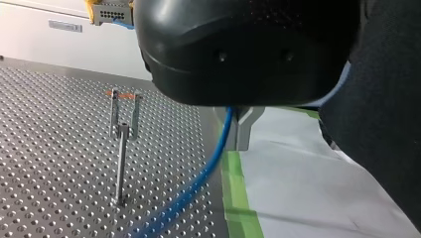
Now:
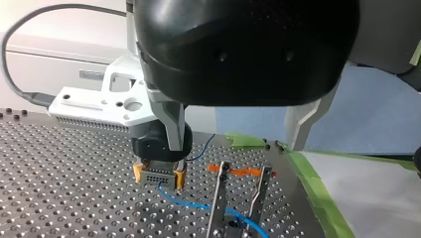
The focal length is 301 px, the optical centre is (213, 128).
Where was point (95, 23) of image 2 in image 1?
out of view
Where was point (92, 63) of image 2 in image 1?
[60, 14]
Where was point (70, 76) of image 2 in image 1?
[40, 26]
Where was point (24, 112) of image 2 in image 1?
[0, 57]
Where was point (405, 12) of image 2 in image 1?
out of view
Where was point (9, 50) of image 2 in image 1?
out of view
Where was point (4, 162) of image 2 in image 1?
out of view
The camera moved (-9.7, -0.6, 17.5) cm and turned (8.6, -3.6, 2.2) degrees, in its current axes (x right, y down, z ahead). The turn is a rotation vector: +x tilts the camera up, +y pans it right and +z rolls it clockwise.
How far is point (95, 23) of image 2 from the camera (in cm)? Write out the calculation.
In image 1: out of view, so can't triangulate
Estimated depth ≈ 100.0 cm
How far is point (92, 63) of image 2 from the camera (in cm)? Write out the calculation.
In image 1: (60, 14)
Lens distortion: small
Without the rotation = (60, 14) rotated by (-8.6, 3.6, -2.2) degrees = (86, 71)
Disparity in y = 71 − 63 = 8 px, too small to triangulate
Estimated depth ≈ 102.8 cm
